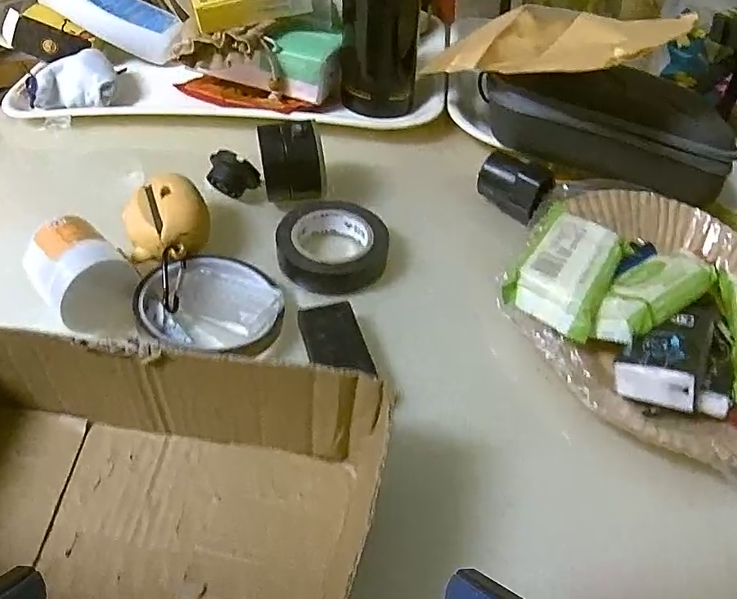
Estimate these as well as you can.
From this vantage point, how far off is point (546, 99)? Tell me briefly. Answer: Somewhere near 0.429 m.
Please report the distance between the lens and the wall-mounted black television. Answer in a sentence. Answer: The camera can't see the wall-mounted black television from here.
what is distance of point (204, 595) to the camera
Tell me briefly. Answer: Roughly 0.246 m.
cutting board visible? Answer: No
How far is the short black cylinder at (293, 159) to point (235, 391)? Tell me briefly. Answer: 0.191 m or so.
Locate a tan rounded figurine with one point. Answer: (168, 218)
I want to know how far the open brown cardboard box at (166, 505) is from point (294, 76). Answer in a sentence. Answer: I'd say 0.375 m.
